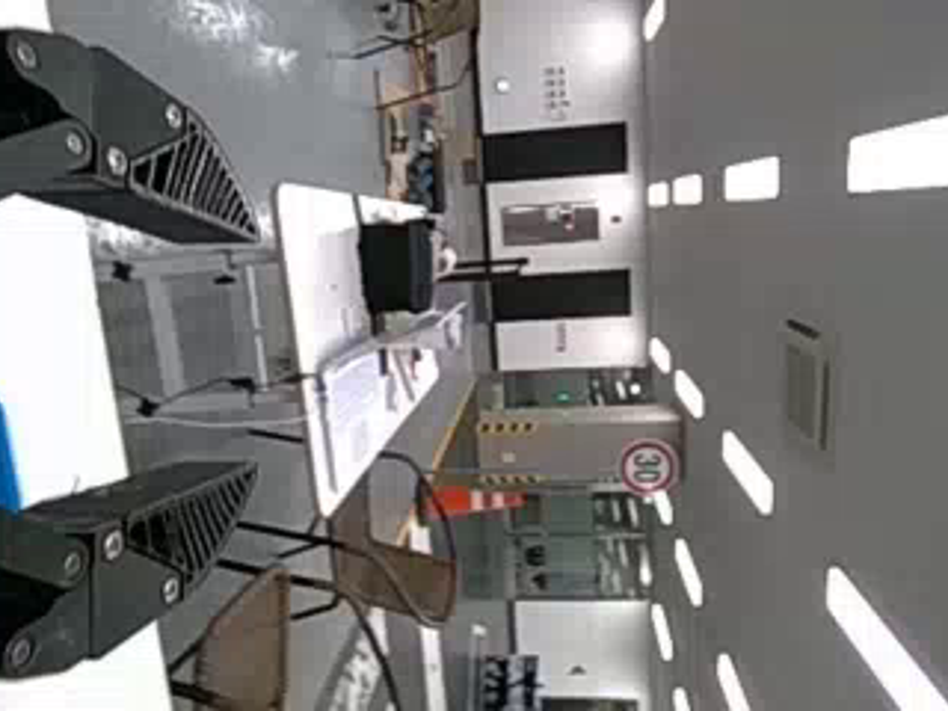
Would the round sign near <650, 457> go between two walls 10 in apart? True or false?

false

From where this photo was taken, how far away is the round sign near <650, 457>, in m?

5.165

